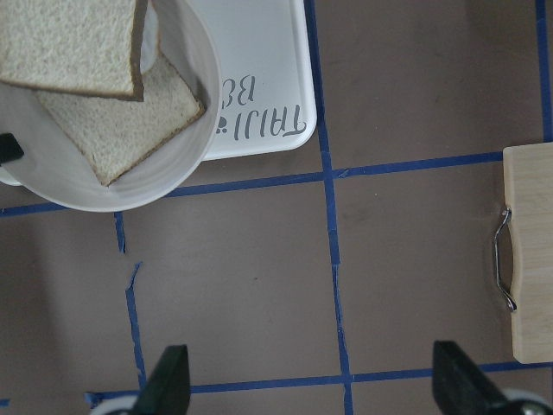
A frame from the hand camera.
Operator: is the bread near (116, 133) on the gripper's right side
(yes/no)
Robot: No
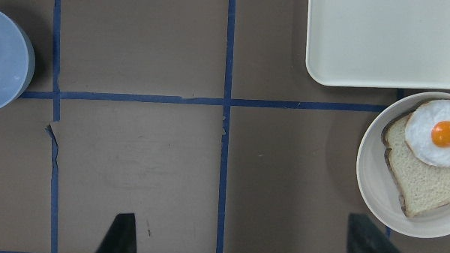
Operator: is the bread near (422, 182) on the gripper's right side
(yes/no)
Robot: Yes
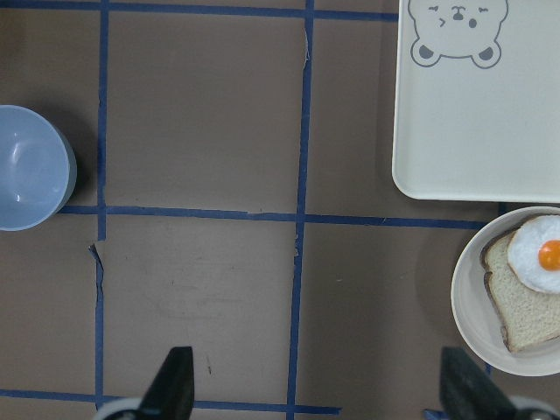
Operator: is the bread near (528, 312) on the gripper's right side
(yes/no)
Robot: Yes
